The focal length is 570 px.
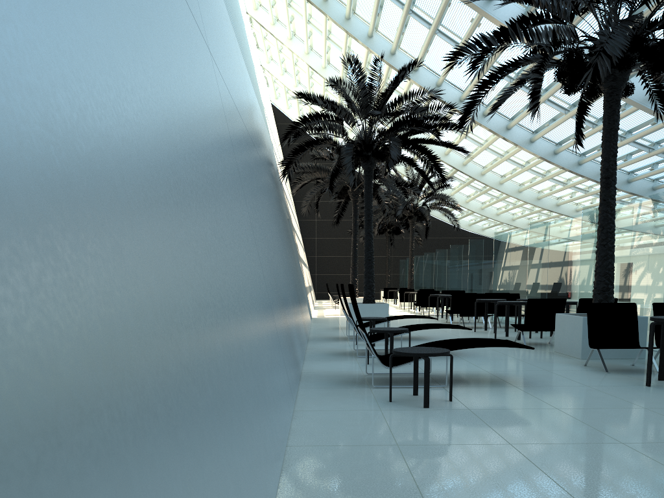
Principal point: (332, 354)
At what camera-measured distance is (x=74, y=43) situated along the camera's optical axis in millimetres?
1495

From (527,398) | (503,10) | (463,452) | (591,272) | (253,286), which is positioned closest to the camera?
(463,452)

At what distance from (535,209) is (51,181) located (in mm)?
30574

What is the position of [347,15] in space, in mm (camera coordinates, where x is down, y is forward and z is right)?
(-11422, 19087, 536)

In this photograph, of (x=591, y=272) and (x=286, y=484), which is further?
(x=591, y=272)

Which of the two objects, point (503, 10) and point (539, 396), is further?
point (503, 10)

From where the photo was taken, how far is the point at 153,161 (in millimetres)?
2057

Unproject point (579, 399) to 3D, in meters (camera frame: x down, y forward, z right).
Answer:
(0.45, 5.68, 2.48)

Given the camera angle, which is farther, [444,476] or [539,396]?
[539,396]

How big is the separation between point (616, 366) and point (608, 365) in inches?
4.0

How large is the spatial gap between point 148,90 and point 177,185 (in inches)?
14.6

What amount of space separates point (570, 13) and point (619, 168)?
12.7 metres

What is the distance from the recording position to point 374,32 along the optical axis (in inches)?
764

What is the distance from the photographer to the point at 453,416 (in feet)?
16.3

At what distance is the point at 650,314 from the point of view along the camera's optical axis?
9721mm

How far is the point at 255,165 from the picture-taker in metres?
7.57

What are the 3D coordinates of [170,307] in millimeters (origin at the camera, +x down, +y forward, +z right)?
(-154, 1841, -527)

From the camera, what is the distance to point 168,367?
5.50ft

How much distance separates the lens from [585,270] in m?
11.3

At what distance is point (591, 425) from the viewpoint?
4645 mm

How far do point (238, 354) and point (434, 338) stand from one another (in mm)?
9436

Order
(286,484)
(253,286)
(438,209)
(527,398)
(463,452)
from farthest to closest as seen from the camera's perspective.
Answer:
1. (438,209)
2. (527,398)
3. (253,286)
4. (463,452)
5. (286,484)

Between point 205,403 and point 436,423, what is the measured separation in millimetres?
3039
